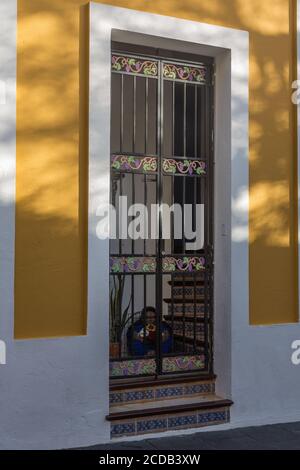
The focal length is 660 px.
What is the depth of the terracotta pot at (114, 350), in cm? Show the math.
Edges: (114, 342), (114, 359)
Real size ≈ 15.1 cm
Size in pixels = 359 - 342 = 17 px
Distance = focal length · real size / size in pixels = 660 · 15.1 / 17 = 586.2 cm
